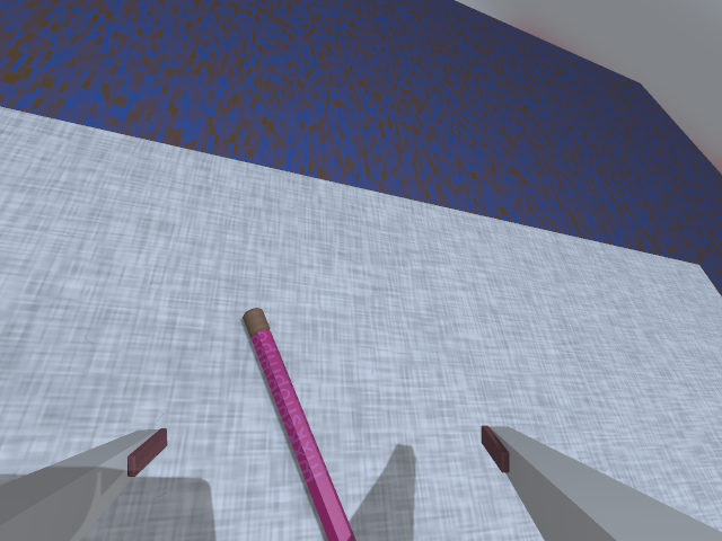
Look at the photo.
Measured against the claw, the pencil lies left.
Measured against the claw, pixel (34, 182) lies left.
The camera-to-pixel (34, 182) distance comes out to 0.159 m.
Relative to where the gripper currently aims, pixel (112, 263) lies 0.089 m to the left and 0.051 m up.
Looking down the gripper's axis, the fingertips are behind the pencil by 0.022 m.
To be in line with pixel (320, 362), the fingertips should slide 0.006 m to the left.
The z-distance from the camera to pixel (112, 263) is 0.152 m.
